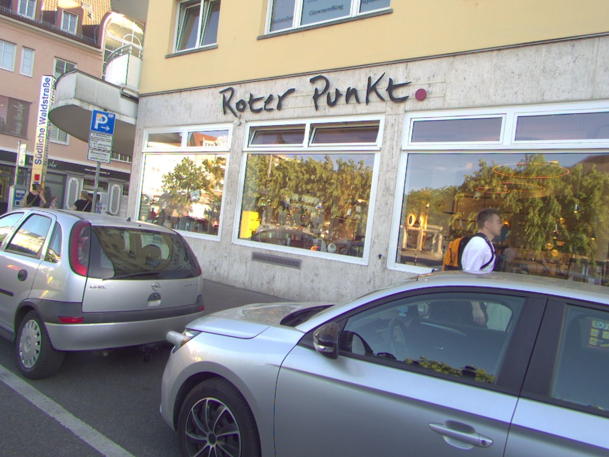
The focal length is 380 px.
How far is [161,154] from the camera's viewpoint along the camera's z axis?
9897 mm

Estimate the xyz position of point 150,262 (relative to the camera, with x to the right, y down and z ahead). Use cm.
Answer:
(-164, 35, 408)

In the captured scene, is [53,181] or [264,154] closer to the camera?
[264,154]

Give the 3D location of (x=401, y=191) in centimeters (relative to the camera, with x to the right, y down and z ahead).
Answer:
(166, -60, 636)

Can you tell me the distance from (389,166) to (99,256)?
4.63 metres

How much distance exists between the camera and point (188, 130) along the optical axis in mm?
9443

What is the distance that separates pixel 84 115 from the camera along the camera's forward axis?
33.7 feet

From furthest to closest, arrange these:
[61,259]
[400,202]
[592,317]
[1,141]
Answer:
[1,141] → [400,202] → [61,259] → [592,317]

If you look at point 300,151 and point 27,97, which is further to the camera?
point 27,97

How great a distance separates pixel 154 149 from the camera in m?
10.1

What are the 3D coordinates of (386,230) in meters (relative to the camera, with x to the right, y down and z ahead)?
(1.42, 0.04, 6.40)

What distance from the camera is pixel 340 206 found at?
1215 centimetres

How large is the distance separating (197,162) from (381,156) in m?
7.11

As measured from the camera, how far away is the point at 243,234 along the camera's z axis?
857cm

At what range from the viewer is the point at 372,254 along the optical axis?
6.51 metres

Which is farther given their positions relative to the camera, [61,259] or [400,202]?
[400,202]

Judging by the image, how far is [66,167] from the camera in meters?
24.5

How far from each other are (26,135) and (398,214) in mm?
25410

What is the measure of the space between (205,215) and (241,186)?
1303mm

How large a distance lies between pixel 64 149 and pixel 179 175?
695 inches

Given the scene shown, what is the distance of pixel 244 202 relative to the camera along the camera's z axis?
8.38m

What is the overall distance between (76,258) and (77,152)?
25.5 m

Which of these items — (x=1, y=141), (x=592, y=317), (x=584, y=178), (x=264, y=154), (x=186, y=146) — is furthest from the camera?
(x=1, y=141)
